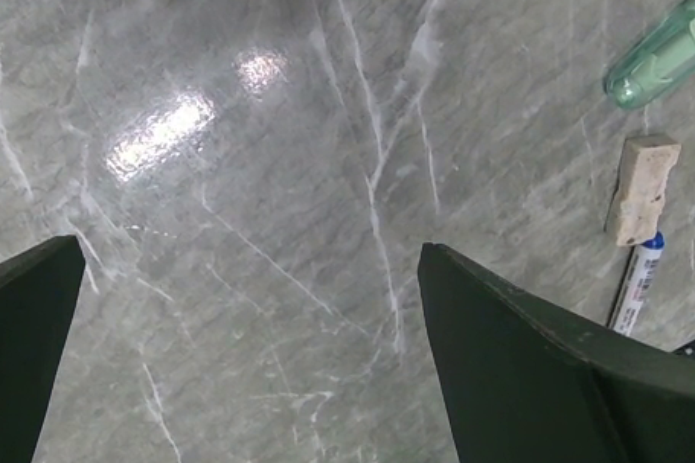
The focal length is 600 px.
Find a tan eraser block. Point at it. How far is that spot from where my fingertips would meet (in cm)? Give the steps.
Where the fingertips would meet: pixel (248, 253), depth ~ 14.9 cm
Tan eraser block: pixel (648, 159), depth ~ 26.9 cm
Ahead = object depth - fingertip depth = 26.9 - 14.9 = 12.0 cm
Right of the fingertips ~ 17.7 cm
Down from the fingertips ~ -2.8 cm
Total distance = sqrt(ahead**2 + right**2 + down**2) = sqrt(12.0**2 + 17.7**2 + (-2.8)**2) = 21.6 cm
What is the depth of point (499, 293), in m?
0.104
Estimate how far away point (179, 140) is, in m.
0.243
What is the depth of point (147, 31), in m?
0.220
